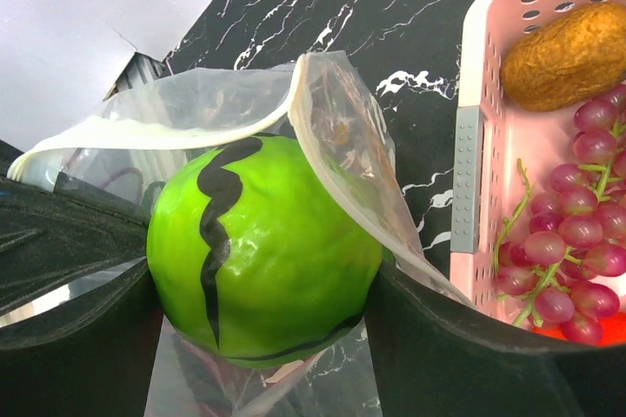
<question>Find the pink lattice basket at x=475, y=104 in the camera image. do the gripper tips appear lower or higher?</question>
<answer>lower</answer>
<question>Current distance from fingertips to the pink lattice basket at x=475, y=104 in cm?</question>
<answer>14.4</answer>
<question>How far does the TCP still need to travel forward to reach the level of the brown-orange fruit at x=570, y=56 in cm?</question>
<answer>10.2</answer>
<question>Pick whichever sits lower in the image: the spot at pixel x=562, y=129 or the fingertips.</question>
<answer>the fingertips</answer>
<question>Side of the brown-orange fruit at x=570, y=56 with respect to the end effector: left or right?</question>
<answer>right</answer>
